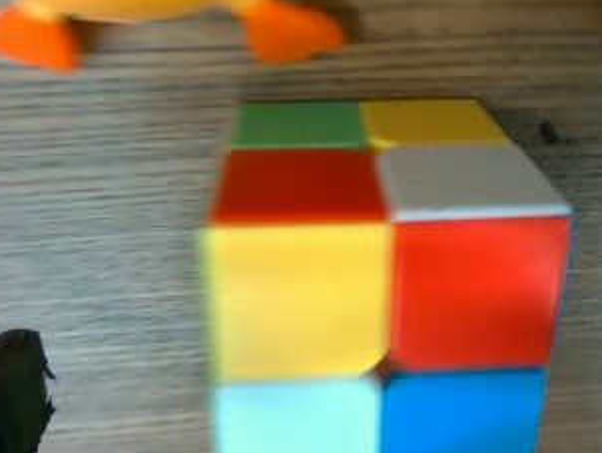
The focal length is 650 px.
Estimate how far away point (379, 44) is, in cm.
12.7
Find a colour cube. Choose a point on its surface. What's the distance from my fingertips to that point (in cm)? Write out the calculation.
Where the fingertips would meet: at (354, 362), depth ≈ 9.5 cm
Colour cube: at (387, 244), depth ≈ 8.6 cm
Ahead = object depth - fingertip depth = 8.6 - 9.5 = -0.9 cm
Right of the fingertips ≈ 0.4 cm
Down from the fingertips ≈ -1.9 cm
Distance = √(ahead² + right² + down²) = √((-0.9)² + 0.4² + (-1.9)²) = 2.1 cm
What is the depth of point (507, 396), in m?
0.10
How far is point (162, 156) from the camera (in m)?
0.13
